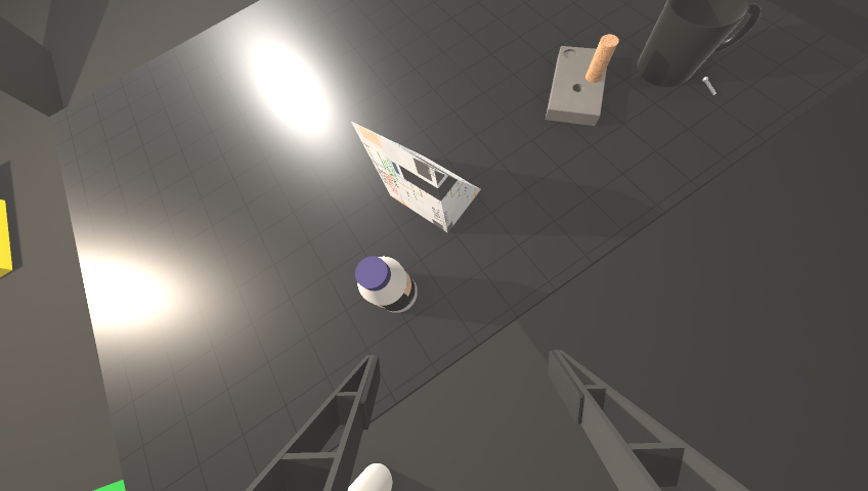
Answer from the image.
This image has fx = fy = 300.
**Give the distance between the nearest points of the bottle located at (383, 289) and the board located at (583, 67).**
Approx. 0.288 meters

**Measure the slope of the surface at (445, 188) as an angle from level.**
Approx. 90 deg

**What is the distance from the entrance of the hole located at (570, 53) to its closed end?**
Approx. 0.003 meters

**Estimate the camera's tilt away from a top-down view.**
Approx. 20 deg

